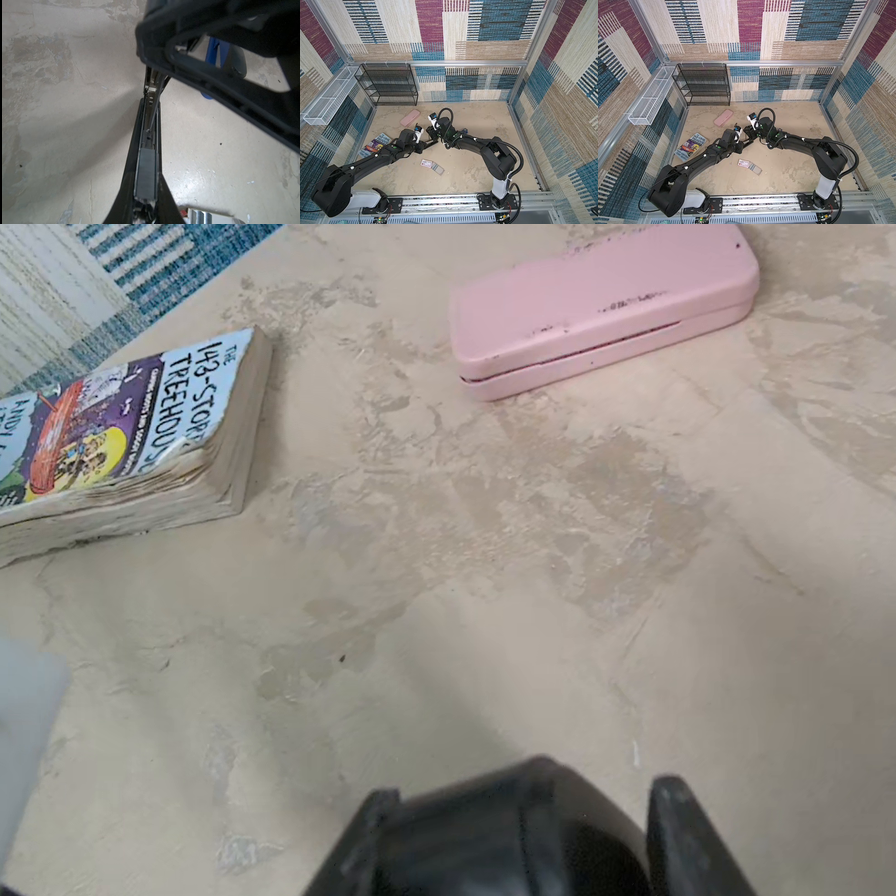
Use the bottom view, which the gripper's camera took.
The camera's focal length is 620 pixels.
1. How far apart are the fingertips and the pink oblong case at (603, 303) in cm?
26.4 centimetres.
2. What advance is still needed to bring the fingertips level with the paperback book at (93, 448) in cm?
26.6 centimetres.
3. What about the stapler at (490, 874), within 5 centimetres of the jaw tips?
Yes.
